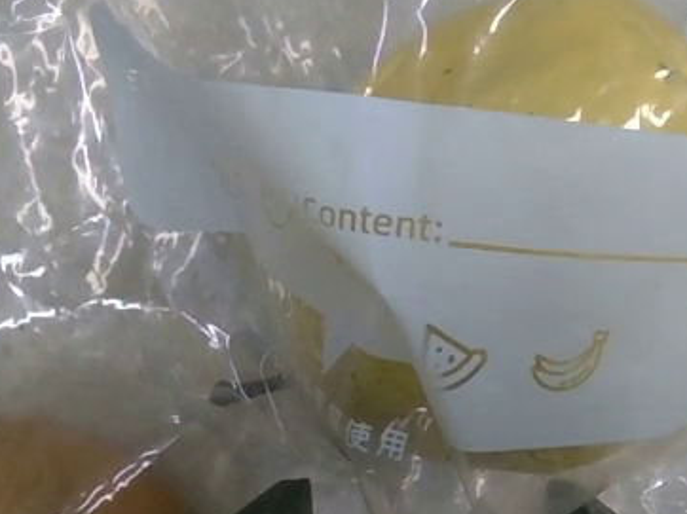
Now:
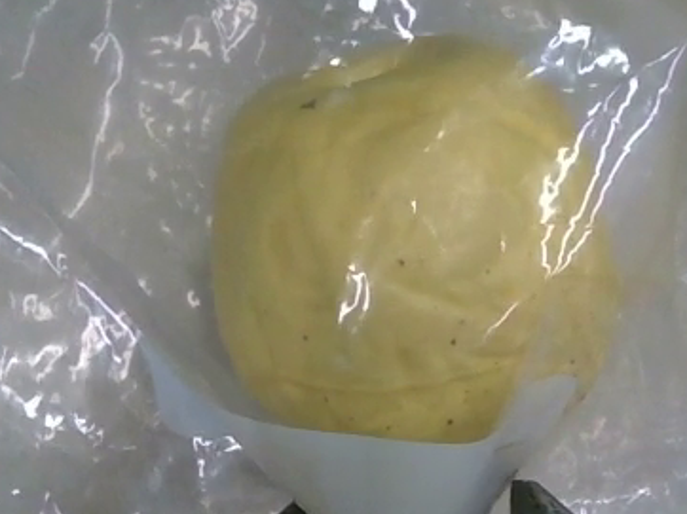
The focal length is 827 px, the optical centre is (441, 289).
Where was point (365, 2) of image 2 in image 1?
out of view
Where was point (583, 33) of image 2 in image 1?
out of view
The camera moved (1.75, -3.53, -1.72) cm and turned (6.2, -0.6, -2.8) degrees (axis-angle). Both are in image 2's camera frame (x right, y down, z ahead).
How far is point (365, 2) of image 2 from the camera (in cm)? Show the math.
Same point in image 1: out of view, so can't triangulate
Estimated depth: about 17.7 cm
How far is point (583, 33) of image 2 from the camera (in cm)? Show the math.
Same point in image 1: out of view, so can't triangulate
Estimated depth: about 18.2 cm
